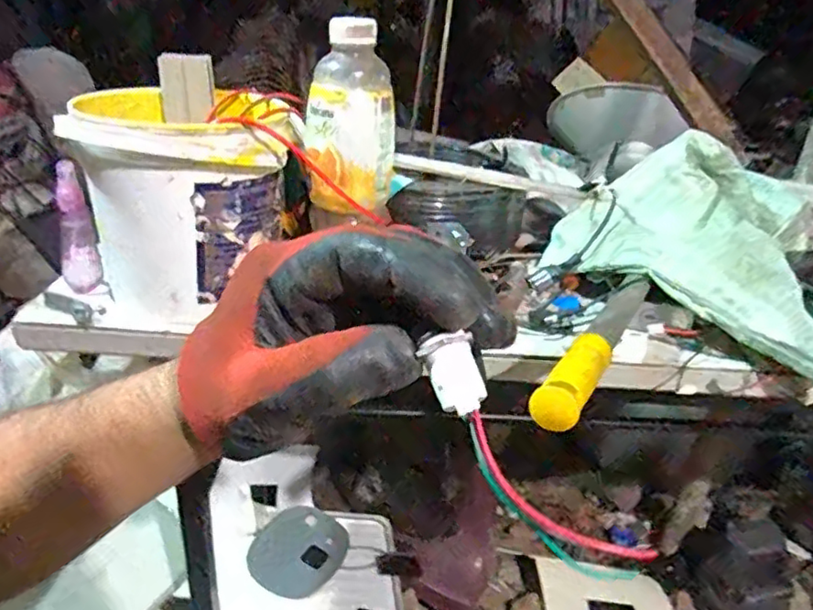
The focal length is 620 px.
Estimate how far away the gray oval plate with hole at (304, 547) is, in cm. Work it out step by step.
Edge pixels: (332, 516), (261, 587)
True size ≈ 17.8 cm
Apparent size = √((332 - 261)² + (587 - 516)²) = 100 px
Distance from the camera = focal length × true size / apparent size = 620 × 17.8 / 100 = 110.4 cm
